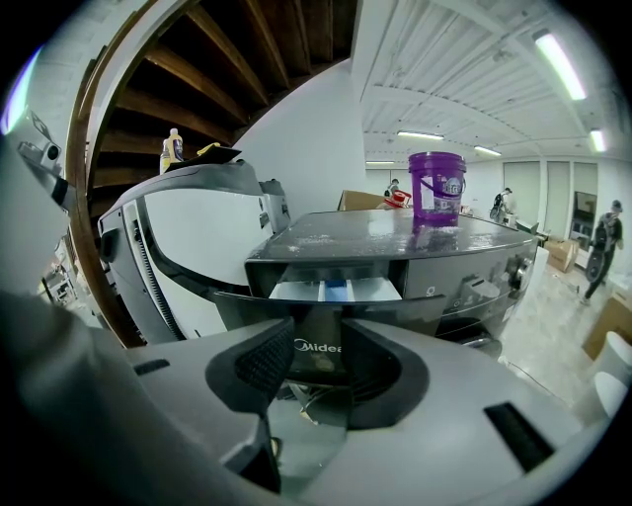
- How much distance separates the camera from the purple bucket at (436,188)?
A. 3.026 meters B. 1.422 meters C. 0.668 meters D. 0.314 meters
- D
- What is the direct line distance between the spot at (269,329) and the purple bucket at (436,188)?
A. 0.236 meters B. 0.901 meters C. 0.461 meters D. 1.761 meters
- C
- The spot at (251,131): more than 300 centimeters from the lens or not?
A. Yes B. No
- B
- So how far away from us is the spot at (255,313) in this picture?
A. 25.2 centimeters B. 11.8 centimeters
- B
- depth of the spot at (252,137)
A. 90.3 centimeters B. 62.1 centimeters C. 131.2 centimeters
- C
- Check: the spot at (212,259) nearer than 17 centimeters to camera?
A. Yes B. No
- B
